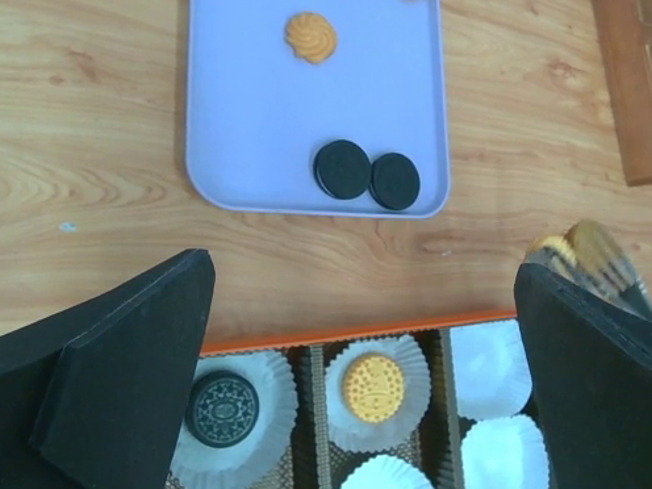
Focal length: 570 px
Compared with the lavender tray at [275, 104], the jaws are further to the right in the image.
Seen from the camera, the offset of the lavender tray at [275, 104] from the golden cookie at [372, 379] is 0.073 meters left, 0.203 meters up and 0.015 meters forward.
